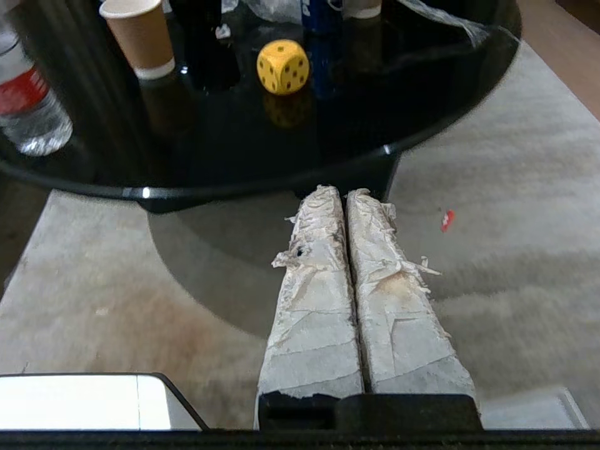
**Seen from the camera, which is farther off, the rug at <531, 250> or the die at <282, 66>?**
The rug

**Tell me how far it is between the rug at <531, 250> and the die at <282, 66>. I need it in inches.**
25.2 in

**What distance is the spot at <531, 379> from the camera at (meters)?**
0.657 m

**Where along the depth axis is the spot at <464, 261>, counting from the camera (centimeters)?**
80.8 cm

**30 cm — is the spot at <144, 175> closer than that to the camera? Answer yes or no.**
No

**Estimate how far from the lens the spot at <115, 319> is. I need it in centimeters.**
80.1 cm

